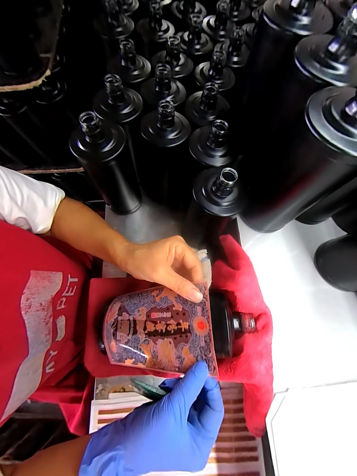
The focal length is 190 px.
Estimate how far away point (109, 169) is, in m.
0.294
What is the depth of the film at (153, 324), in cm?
23.6
